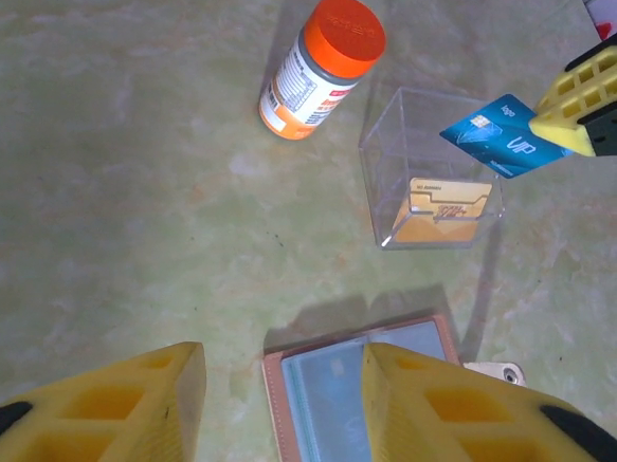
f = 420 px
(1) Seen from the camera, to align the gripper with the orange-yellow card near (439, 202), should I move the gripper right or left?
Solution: right
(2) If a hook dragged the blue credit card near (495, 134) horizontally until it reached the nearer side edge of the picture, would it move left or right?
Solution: right
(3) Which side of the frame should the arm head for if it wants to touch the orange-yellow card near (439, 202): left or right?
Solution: right
